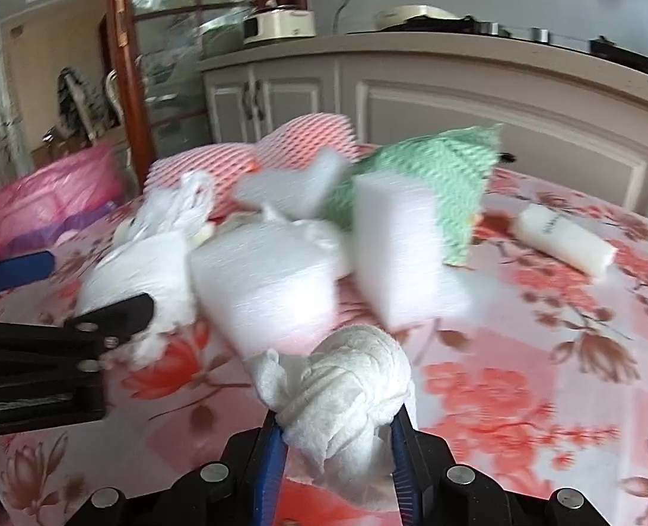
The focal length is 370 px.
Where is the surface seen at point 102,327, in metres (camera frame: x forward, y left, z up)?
(0.128, 0.090, -0.023)

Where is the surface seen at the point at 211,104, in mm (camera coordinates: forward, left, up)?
(1292, 435, 629)

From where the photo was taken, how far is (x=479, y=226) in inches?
12.54

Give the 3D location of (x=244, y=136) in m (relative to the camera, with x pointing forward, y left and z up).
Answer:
(1.202, 0.273, 0.444)

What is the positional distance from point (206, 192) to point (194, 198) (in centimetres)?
1.2

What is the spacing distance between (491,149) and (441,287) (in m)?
0.131

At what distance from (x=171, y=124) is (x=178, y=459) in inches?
62.21

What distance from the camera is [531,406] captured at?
0.509ft

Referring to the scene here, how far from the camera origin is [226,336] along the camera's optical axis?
0.646 feet

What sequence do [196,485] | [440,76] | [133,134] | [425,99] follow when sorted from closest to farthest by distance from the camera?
[196,485] → [440,76] → [425,99] → [133,134]

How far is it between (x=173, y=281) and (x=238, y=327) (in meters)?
0.048

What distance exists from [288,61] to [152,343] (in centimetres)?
91.0

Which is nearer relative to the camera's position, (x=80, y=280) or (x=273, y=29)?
(x=80, y=280)

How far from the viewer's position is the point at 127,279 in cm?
17.8

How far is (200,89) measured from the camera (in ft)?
4.755

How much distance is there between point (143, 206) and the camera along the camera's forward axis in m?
0.223

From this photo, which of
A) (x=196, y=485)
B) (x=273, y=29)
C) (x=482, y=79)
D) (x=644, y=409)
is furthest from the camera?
(x=273, y=29)

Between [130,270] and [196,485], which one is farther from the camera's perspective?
[130,270]

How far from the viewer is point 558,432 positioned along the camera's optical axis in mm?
140

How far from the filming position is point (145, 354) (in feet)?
0.544

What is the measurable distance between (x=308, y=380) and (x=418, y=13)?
1050 millimetres

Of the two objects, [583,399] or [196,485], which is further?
[583,399]

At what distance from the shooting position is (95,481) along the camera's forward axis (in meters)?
0.133
